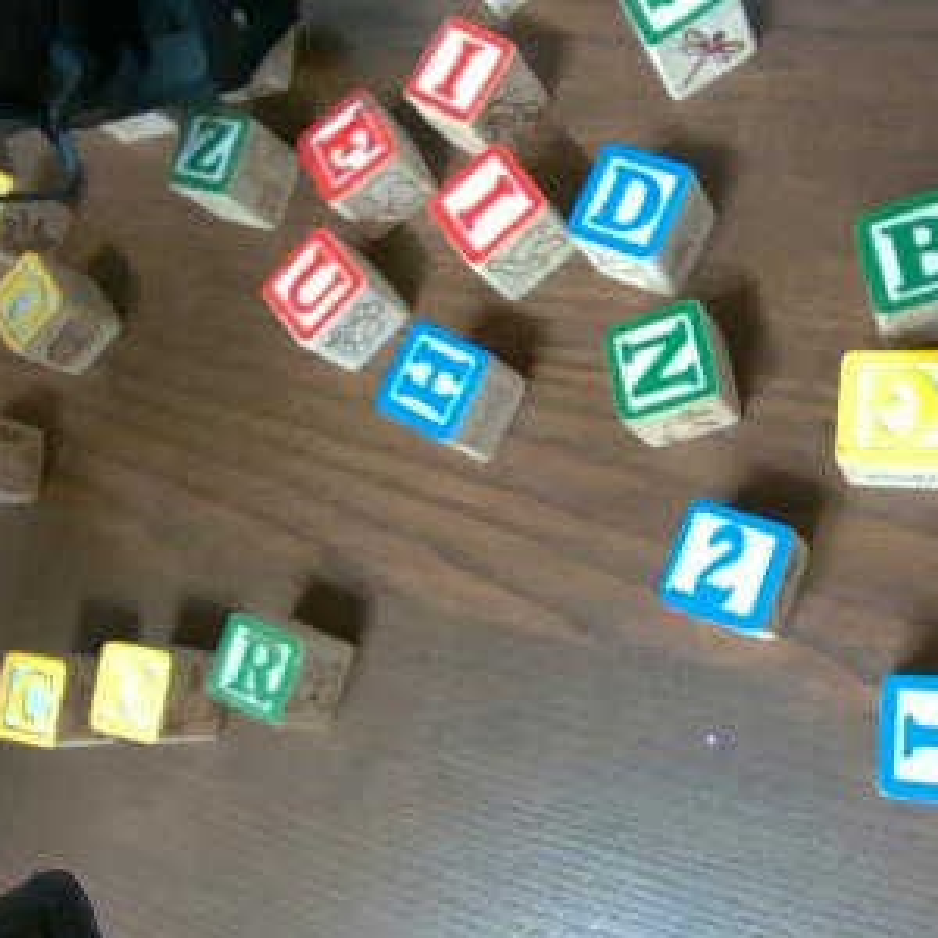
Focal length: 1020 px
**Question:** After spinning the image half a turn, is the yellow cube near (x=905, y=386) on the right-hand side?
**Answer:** no

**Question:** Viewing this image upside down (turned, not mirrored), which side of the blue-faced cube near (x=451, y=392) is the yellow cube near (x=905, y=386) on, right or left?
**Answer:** left

